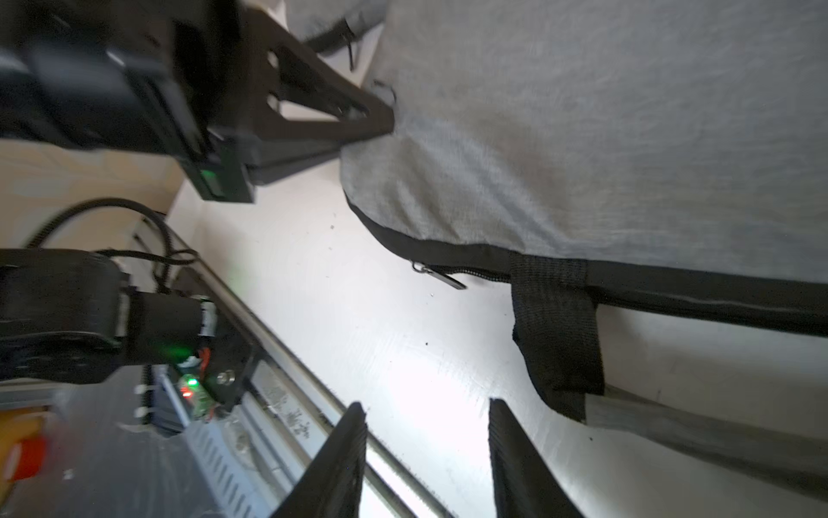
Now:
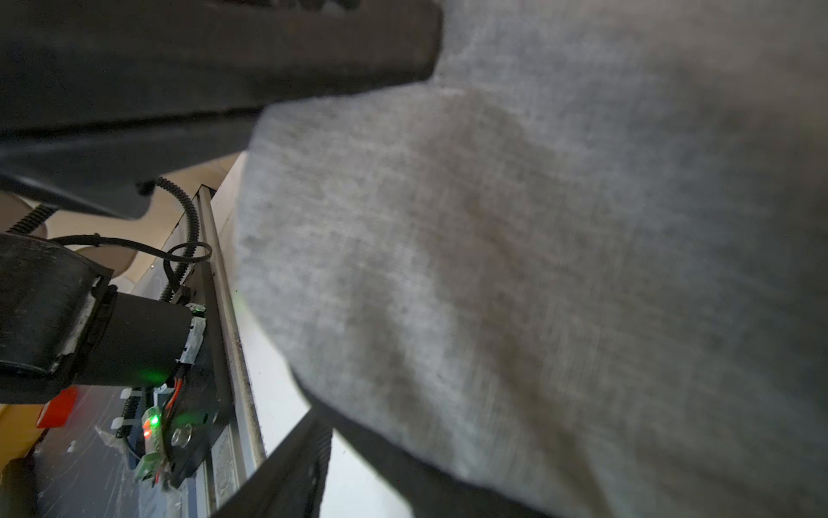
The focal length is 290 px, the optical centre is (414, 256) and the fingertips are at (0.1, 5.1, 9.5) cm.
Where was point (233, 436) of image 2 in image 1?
[269, 363]
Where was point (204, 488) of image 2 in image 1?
[254, 404]
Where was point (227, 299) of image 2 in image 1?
[224, 288]
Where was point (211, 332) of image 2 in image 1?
[222, 310]
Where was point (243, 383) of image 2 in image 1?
[264, 332]
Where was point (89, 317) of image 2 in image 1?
[128, 309]
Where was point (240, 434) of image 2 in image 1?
[275, 358]
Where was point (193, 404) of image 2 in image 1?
[225, 359]
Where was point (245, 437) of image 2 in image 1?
[281, 358]
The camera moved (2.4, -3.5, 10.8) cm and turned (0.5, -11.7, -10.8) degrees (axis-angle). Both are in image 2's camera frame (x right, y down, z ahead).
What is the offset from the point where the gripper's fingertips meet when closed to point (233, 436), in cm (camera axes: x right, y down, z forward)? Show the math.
Same point in image 1: (269, 363)
Lens distortion: small
Corrected for the turn = (269, 363) rotated by (-0.5, 11.7, 10.8) degrees = (321, 336)
Parallax in y = 336 − 436 = -100 px
Pixels from centre = 336 − 256 = 80 px
Depth = (focal length × move down − pixels from centre × move ahead) / parallax = (290 × (-3.5) − 80 × 10.8) / (-100) = (-1015 − 864) / (-100) = -1879 / (-100) = 18.8 cm
Right of the camera ≈ -11.7 cm
Down from the camera ≈ 10.9 cm
Offset = (right, down, depth) − fingertips = (-11.7, 10.9, 18.8) − (0.1, 5.1, 9.5) = (-11.8, 5.8, 9.3) cm
Is that point where the fingertips would close? no
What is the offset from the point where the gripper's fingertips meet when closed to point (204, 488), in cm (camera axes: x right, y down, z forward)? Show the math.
Same point in image 1: (254, 404)
Lens distortion: small
Corrected for the turn = (254, 404) rotated by (-0.5, 11.7, 10.8) degrees = (302, 369)
Parallax in y = 369 − 488 = -119 px
Pixels from centre = 369 − 256 = 113 px
Depth = (focal length × move down − pixels from centre × move ahead) / parallax = (290 × (-3.5) − 113 × 10.8) / (-119) = (-1015 − 1220.4) / (-119) = -2235.4 / (-119) = 18.8 cm
Right of the camera ≈ -13.6 cm
Down from the camera ≈ 14.0 cm
Offset = (right, down, depth) − fingertips = (-13.6, 14.0, 18.8) − (0.1, 5.1, 9.5) = (-13.7, 8.9, 9.3) cm
Is that point where the fingertips would close? no
